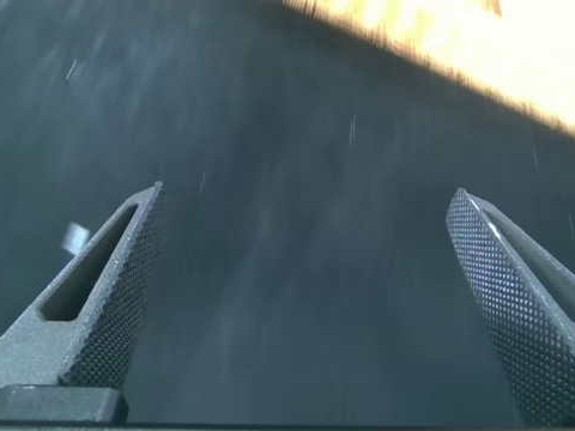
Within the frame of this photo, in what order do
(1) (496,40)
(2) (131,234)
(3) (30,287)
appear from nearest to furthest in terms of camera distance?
(2) (131,234), (1) (496,40), (3) (30,287)

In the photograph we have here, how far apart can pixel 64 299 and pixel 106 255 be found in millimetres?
16

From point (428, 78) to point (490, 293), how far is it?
275 mm

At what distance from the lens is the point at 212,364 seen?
30.7cm

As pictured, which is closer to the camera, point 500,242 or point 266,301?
point 500,242

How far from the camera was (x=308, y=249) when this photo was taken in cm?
31.7

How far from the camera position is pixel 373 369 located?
0.30m

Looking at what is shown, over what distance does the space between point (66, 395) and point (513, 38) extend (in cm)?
31.9

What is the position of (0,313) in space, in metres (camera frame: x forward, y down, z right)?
(0.315, 0.082, -0.240)

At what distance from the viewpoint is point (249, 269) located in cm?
31.7

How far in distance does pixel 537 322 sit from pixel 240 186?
263 mm

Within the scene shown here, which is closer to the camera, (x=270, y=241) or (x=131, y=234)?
(x=131, y=234)

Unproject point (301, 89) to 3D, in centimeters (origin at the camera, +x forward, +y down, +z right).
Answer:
(33.5, -10.8, 1.2)

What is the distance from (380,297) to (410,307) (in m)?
0.02

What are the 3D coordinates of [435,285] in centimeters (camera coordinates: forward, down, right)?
(31.0, 5.6, 11.7)

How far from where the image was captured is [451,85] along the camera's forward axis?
332 mm

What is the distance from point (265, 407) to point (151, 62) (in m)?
0.31

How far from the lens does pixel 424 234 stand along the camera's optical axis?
31.6 centimetres

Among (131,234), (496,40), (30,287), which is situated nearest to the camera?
(131,234)

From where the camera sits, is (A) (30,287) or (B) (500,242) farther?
(A) (30,287)

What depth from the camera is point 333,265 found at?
315 mm

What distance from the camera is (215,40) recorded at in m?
0.34

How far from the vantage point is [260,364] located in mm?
306
